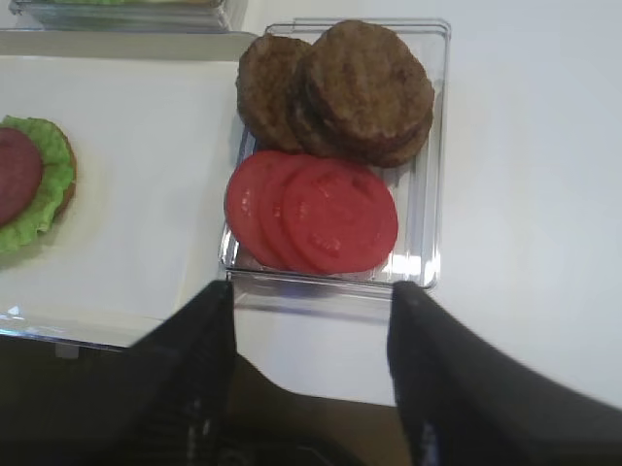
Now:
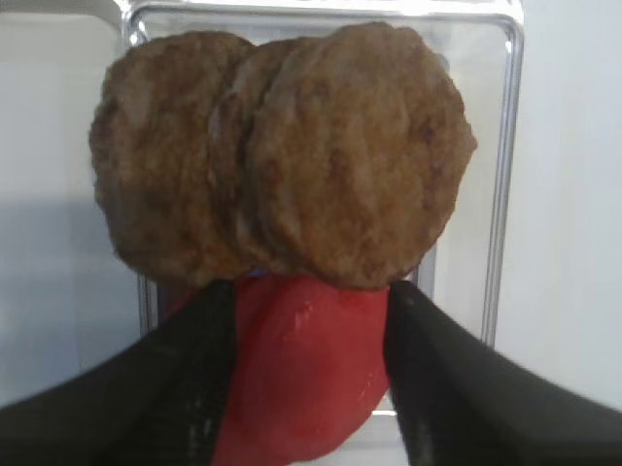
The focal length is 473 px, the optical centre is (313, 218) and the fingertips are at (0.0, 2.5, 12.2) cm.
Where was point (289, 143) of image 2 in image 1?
[322, 48]
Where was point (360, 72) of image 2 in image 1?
[361, 34]
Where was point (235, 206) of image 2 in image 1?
[297, 98]
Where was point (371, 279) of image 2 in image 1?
[363, 130]
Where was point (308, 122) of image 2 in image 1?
[333, 45]
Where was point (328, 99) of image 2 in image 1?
[343, 40]
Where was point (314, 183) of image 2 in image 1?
[333, 70]
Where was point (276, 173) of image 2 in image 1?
[315, 57]
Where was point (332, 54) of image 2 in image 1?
[346, 23]
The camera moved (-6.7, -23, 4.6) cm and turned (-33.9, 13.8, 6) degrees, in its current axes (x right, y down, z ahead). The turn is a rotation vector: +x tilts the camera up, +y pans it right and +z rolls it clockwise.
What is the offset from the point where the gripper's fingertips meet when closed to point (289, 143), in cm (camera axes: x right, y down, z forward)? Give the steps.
Same point in image 1: (322, 48)
Lens distortion: small
Without the rotation = (322, 48) rotated by (33.9, -13.8, -6) degrees = (120, -439)
Disparity in y = -439 − 143 = -582 px
Pixels from centre = -439 − 218 = -657 px
Depth = (focal length × move down − pixels from centre × move ahead) / disparity = (473 × (-23) − (-657) × 4.6) / (-582) = (-10879 − (-3022.2)) / (-582) = -7856.8 / (-582) = 13.5 cm
Right of the camera = (x − centre x) × depth / focal length = (289 − 313) × 13.5 / 473 = -0.7 cm
Down from the camera = (y − centre y) × depth / focal length = (143 − 218) × 13.5 / 473 = -2.1 cm
Offset = (right, down, depth) − fingertips = (-0.7, -2.1, 13.5) − (0.0, 2.5, 12.2) = (-0.7, -4.6, 1.3) cm
Between the fingers? no
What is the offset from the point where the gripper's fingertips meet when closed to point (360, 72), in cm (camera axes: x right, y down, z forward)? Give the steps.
Same point in image 1: (361, 34)
Lens distortion: small
Without the rotation = (361, 34) rotated by (33.9, -13.8, -6) degrees = (182, -469)
Disparity in y = -469 − 72 = -541 px
Pixels from centre = -469 − 218 = -687 px
Depth = (focal length × move down − pixels from centre × move ahead) / disparity = (473 × (-23) − (-687) × 4.6) / (-541) = (-10879 − (-3160.2)) / (-541) = -7718.8 / (-541) = 14.3 cm
Right of the camera = (x − centre x) × depth / focal length = (360 − 313) × 14.3 / 473 = 1.4 cm
Down from the camera = (y − centre y) × depth / focal length = (72 − 218) × 14.3 / 473 = -4.4 cm
Offset = (right, down, depth) − fingertips = (1.4, -4.4, 14.3) − (0.0, 2.5, 12.2) = (1.4, -6.9, 2.1) cm
Between the fingers? no
